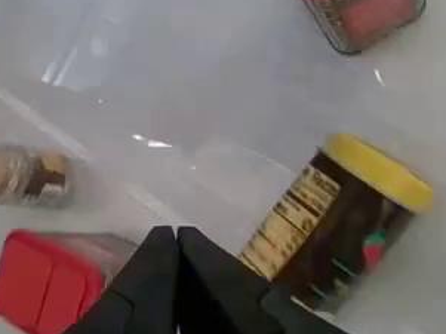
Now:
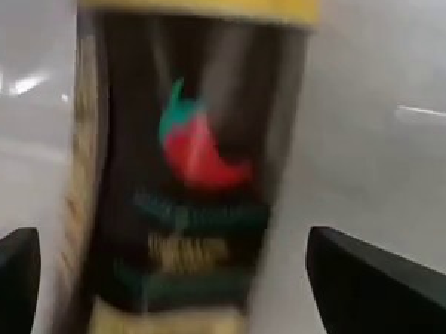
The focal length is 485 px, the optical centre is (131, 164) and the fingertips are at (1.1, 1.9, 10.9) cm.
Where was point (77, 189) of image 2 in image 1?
[280, 235]
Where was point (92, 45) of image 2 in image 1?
[323, 176]
